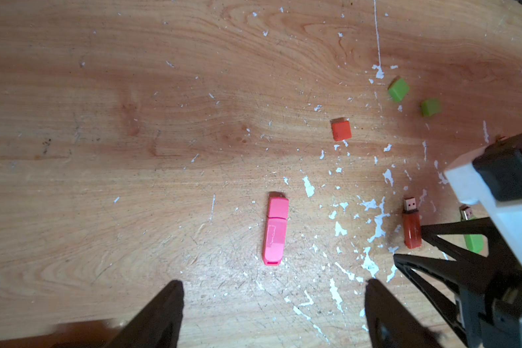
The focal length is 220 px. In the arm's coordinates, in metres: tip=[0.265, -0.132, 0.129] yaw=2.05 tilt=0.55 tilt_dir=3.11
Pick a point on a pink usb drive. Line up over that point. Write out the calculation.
Pink usb drive: pixel (278, 202)
Going straight down, the gripper lands at: (238, 224)
Gap right in the picture ≈ 0.035 m
Gap up in the picture ≈ 0.019 m
Picture right, in the arm's axes = (cos(yaw), sin(yaw)) = (cos(2.05), sin(2.05)) = (-0.461, 0.887)
Picture up, in the arm's axes = (-sin(yaw), cos(yaw)) = (-0.887, -0.461)
Move = gap right × picture right + gap up × picture up = 0.035 × (-0.461, 0.887) + 0.019 × (-0.887, -0.461) = (-0.033, 0.022) m
New position = tip + move = (0.265, -0.132) + (-0.033, 0.022) = (0.232, -0.110) m
Length of the move = √((-0.033)² + 0.022²) = 0.040 m
Lined up to begin with (within 0.02 m)? 0.040 ≥ 0.02, so no
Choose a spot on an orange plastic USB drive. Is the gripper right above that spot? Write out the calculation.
Orange plastic USB drive: pixel (410, 214)
Going straight down, the gripper lands at: (238, 224)
Gap right in the picture ≈ 0.190 m
Gap up in the picture ≈ -0.001 m
Picture right, in the arm's axes = (cos(yaw), sin(yaw)) = (cos(2.05), sin(2.05)) = (-0.461, 0.887)
Picture up, in the arm's axes = (-sin(yaw), cos(yaw)) = (-0.887, -0.461)
Move = gap right × picture right + gap up × picture up = 0.190 × (-0.461, 0.887) + (-0.001) × (-0.887, -0.461) = (-0.087, 0.169) m
New position = tip + move = (0.265, -0.132) + (-0.087, 0.169) = (0.178, 0.037) m
Length of the move = √((-0.087)² + 0.169²) = 0.190 m
Lined up (within 0.02 m)? 0.190 ≥ 0.02, so no
